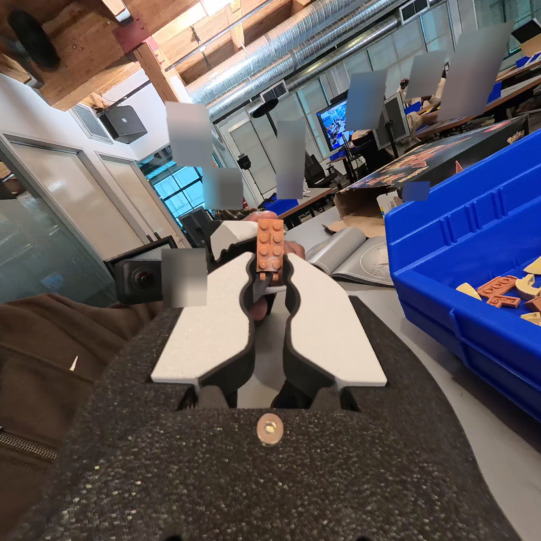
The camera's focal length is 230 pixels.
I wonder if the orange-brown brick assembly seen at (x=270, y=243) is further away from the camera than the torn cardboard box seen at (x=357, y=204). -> no
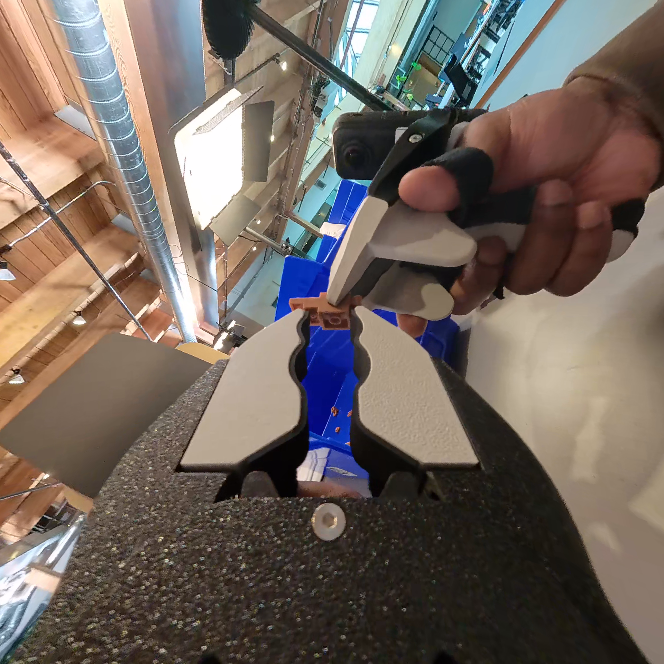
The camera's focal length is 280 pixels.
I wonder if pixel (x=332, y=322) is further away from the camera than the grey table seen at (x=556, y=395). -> no
